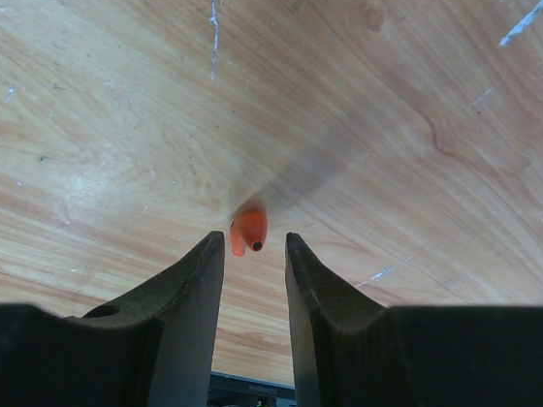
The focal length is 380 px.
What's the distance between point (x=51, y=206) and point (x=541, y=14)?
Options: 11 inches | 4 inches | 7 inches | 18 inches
7 inches
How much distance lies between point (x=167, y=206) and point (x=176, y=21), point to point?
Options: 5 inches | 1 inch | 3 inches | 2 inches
3 inches
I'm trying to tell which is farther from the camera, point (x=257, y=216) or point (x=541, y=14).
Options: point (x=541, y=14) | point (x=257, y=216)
point (x=257, y=216)
